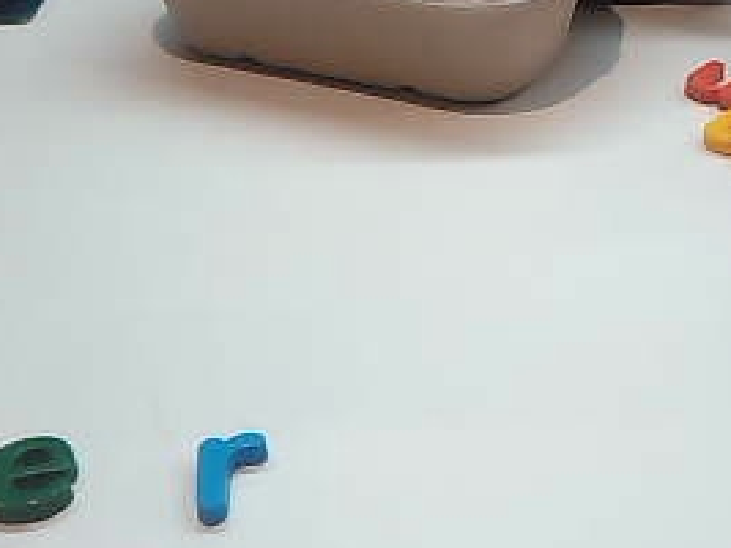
Give the depth of the point at (69, 412) relative to the camera. [millimetres]
Answer:
336
Could you estimate how much farther the point at (680, 132) is from the camera than the point at (639, 300)? [millimetres]
Answer:
75
Estimate the camera's range to the point at (121, 269). [millimetres]
Answer:
387
How far into the scene is the point at (633, 480), counting from the camera? [millimetres]
Answer:
298
what depth is the point at (595, 346) at
[millimetres]
Answer:
339
Find the distance between the point at (595, 346) and the point at (639, 300). [millimetres]
Answer:
25
For this image, determine the depth of the point at (280, 258). [millimetres]
Answer:
385
